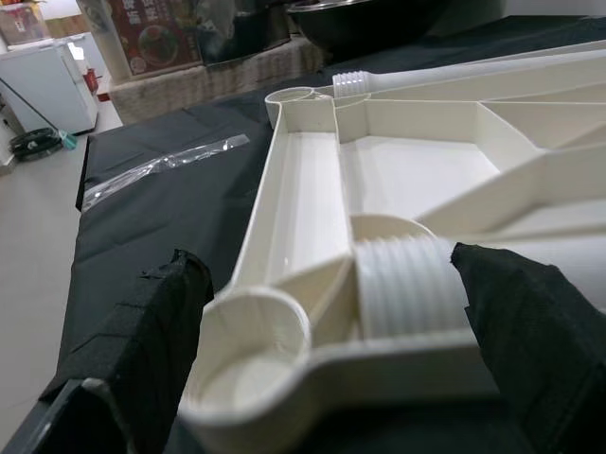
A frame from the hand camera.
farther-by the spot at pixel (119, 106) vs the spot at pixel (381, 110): 53.1 cm.
